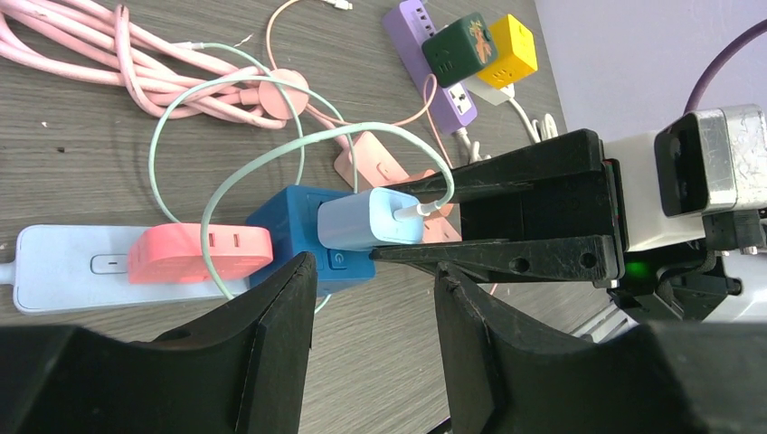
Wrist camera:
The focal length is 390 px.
Sliding the pale blue power strip at (54, 269) straight sideways in the image until it meets the plug at (369, 220), which direction would it travel: right or left? right
With x counting up from the image's left edge, would assigning the pale blue power strip at (54, 269)'s x to the pink adapter at (199, 253) by mistake give an x that is too small or too large? too small
Is the sign of range_to(the cube at (294, 231)) minus range_to(the purple strip at (411, 42)) positive or negative? negative
In image pixels, stepping by dx = x of the purple strip at (411, 42) minus x of the cube at (294, 231) moves you which way, left or right? right
Approaching the pink adapter at (199, 253) to sweep it apart from the plug at (369, 220): come at it from the right or left, in camera terms? right
To crop this photo so the cube at (294, 231) stays in but the purple strip at (411, 42) is cut off, which side should I trim from, right or left? right
